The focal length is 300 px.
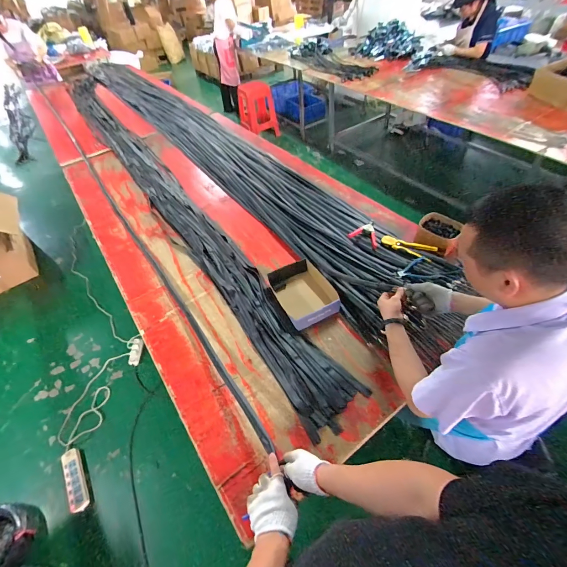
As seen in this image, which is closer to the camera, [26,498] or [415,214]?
[26,498]

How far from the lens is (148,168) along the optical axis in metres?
1.89

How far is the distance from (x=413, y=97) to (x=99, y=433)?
3.10 metres

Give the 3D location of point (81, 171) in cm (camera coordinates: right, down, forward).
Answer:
(-129.8, -71.9, 195.6)

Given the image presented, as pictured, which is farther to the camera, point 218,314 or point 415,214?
point 415,214

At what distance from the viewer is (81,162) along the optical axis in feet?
6.67

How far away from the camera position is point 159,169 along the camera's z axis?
6.136ft

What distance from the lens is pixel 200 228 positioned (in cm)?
148.1

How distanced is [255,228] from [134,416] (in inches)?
48.07

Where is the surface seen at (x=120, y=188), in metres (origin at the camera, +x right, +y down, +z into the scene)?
(-0.976, -0.567, 1.816)

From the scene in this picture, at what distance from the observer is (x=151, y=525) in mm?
1339

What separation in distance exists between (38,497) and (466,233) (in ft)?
6.80

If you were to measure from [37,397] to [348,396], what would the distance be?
191.1 centimetres

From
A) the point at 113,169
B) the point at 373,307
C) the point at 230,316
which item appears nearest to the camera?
the point at 373,307

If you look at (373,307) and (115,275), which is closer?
(373,307)

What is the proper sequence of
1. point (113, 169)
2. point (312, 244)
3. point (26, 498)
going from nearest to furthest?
1. point (312, 244)
2. point (26, 498)
3. point (113, 169)

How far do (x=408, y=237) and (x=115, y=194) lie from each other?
1.63 metres

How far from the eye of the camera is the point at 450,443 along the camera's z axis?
0.83 meters

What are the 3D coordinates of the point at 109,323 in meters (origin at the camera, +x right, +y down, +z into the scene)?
(-1.169, 0.269, 2.043)

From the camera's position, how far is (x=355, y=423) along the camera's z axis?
0.83m

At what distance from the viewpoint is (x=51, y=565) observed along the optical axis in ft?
4.17

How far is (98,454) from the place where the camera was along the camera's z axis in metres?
1.56

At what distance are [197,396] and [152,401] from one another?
0.95 metres
